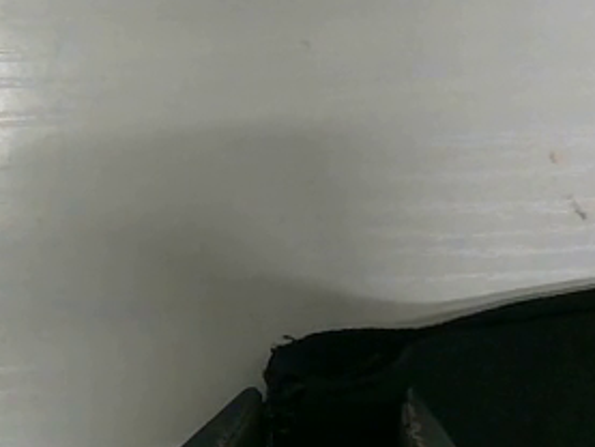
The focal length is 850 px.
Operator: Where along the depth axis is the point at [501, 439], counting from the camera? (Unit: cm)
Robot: 15.7 cm
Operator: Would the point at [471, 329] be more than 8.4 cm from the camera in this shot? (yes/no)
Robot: yes
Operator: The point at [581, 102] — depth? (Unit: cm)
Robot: 15.5 cm
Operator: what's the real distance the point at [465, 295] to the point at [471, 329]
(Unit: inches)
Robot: 0.3 in
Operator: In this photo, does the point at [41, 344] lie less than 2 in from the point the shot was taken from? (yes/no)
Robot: no
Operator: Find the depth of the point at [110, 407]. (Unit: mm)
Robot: 147 mm
